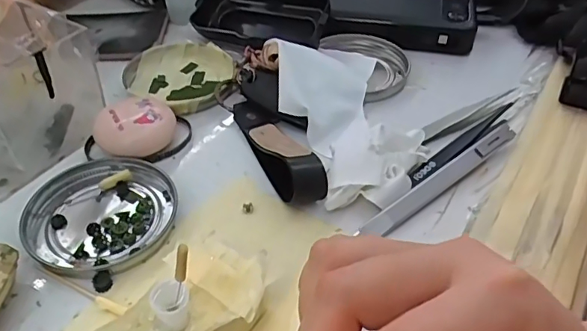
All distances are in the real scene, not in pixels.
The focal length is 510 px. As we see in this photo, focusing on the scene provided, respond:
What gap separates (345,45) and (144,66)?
158mm

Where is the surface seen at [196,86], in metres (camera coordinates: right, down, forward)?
(-0.071, -0.058, 0.374)

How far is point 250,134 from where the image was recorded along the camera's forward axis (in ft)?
1.063

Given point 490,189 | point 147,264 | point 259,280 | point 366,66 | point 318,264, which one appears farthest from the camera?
point 366,66

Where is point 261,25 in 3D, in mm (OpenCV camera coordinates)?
(-28, -119, 437)

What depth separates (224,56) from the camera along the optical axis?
1.274ft

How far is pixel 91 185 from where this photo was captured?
0.979 feet

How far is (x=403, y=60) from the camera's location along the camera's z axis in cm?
39.2

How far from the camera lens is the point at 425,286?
151 mm

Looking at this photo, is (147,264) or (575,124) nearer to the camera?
(147,264)

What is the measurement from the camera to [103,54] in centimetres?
39.1

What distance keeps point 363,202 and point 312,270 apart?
0.121 metres

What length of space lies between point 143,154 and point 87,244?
0.065 meters

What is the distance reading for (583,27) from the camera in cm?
39.0

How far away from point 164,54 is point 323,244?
27.7cm

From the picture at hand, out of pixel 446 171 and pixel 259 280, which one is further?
pixel 446 171

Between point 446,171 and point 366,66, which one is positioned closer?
point 446,171

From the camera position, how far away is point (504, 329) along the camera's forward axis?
136mm

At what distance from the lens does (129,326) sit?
19.9 cm

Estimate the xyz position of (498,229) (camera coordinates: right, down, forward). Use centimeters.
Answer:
(10.9, 3.4, 27.4)

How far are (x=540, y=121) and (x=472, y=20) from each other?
105mm

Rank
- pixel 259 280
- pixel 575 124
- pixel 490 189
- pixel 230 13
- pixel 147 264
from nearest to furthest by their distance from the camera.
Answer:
pixel 259 280 < pixel 147 264 < pixel 490 189 < pixel 575 124 < pixel 230 13
